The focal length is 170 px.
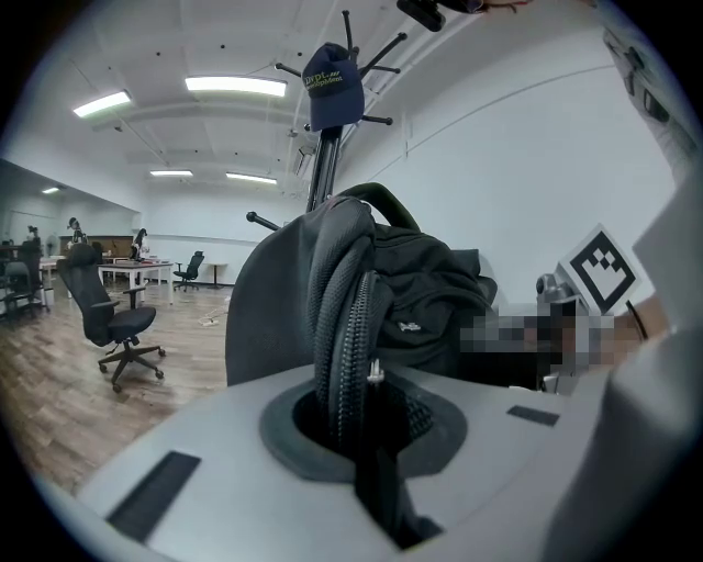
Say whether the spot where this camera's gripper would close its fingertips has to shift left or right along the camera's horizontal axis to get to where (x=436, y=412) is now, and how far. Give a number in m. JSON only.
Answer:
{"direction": "right", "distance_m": 0.026}

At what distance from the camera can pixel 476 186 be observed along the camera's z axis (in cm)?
77.6

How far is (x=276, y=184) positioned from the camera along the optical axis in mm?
3785

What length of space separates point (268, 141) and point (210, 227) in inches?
107.10

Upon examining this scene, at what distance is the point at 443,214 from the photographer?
3.283ft

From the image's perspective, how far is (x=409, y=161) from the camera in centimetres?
128.3

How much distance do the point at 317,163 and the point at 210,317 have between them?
277.8 cm

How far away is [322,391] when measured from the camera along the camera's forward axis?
0.070 m

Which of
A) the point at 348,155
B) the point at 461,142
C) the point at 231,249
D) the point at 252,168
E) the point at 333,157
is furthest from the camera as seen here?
the point at 231,249

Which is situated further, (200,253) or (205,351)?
(200,253)

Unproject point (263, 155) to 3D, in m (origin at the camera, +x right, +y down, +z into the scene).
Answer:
(-2.008, -2.771, 2.903)

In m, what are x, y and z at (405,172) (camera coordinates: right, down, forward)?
(0.477, -0.978, 1.326)

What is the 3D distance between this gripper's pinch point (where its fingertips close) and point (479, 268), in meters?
0.900

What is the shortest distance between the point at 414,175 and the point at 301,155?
230.1 centimetres

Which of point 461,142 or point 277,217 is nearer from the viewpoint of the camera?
point 461,142

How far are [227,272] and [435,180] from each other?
4.948 m

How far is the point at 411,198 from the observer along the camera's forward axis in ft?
4.174

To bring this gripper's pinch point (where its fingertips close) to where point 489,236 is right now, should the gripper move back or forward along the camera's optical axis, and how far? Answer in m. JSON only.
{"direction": "forward", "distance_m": 0.622}

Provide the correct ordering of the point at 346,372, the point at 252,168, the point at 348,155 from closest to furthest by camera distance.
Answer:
the point at 346,372 → the point at 348,155 → the point at 252,168

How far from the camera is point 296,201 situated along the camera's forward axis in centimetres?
447.3

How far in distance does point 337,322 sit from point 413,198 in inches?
57.07

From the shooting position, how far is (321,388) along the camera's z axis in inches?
2.77

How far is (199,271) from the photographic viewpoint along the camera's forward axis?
3495mm

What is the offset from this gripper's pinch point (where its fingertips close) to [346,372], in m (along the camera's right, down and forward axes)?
(-0.011, -0.012, -0.042)

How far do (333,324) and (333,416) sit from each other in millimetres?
45

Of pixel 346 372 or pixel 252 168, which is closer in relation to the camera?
pixel 346 372

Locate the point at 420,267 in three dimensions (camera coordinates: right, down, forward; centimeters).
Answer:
(7.3, -1.4, 17.5)
